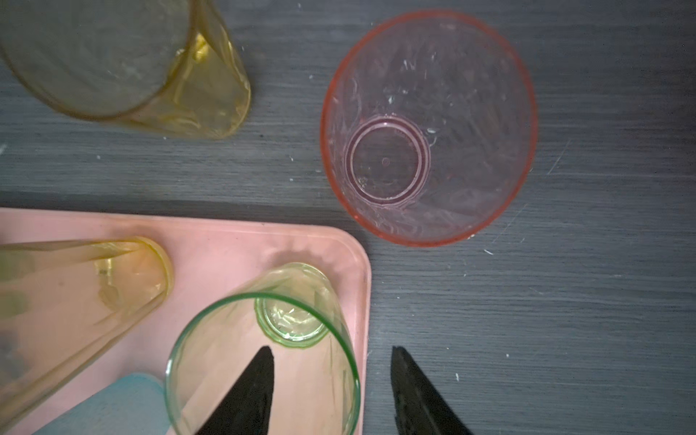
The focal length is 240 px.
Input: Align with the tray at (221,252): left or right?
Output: Left
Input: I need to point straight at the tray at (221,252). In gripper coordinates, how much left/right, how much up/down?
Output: Left: 0.086 m, down: 0.021 m
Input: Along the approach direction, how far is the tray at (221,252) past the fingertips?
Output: 0.100 m
